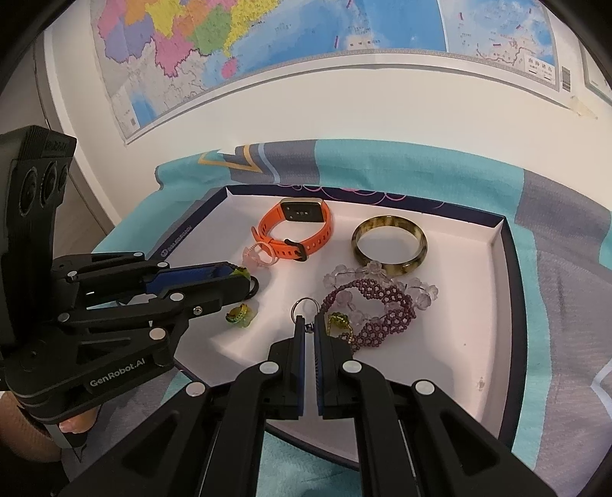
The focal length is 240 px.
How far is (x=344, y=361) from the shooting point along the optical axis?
0.08 metres

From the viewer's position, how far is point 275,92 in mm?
245

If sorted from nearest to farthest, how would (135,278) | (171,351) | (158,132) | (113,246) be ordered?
1. (171,351)
2. (135,278)
3. (113,246)
4. (158,132)

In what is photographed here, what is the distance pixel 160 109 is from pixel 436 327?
1.875 feet

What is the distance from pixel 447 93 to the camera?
16.0 cm

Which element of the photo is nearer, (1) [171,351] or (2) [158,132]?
(1) [171,351]

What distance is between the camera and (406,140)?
0.22m

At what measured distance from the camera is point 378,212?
0.20 m

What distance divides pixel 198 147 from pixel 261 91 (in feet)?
0.64

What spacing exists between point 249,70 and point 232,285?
0.29m

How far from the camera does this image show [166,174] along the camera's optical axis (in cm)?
43.8

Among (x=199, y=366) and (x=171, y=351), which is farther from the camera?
(x=199, y=366)

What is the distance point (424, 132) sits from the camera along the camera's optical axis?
0.21 meters

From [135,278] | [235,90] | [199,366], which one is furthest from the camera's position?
[235,90]

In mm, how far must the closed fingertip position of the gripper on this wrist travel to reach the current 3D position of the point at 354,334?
27

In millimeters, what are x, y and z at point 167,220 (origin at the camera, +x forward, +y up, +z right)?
(311, 67, -215)

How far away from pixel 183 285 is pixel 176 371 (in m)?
0.08

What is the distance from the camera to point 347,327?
13.4cm

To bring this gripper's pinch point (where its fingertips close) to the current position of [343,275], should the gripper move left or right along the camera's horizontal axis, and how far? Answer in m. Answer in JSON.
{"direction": "right", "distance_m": 0.024}

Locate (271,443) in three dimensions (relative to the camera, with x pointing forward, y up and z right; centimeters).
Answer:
(10.3, -10.1, -2.0)

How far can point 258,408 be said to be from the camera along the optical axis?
61 mm

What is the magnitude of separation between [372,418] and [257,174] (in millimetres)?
355

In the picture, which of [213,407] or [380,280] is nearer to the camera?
[213,407]

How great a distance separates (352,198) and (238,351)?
0.516ft

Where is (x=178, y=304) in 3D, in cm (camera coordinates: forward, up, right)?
(9.7, -1.9, -6.0)

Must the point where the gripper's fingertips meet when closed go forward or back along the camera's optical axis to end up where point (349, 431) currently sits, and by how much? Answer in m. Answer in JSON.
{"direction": "back", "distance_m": 0.029}

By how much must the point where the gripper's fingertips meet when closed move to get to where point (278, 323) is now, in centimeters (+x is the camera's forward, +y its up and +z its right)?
(2.8, -0.4, -2.1)
